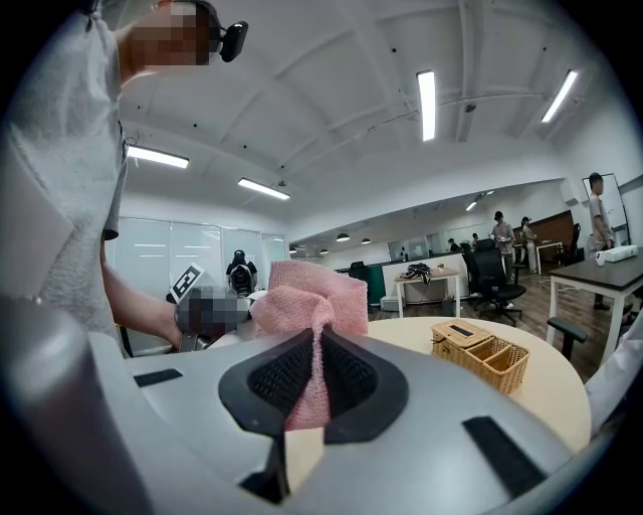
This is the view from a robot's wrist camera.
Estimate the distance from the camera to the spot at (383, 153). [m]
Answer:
3.24 meters.
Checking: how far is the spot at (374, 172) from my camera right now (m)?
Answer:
3.38 meters.
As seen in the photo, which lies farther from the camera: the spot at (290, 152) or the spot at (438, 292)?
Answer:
The spot at (290, 152).
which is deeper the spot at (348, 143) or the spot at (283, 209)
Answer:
The spot at (283, 209).
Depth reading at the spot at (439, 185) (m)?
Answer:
2.61 meters.
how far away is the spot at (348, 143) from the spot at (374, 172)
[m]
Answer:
0.97 meters.
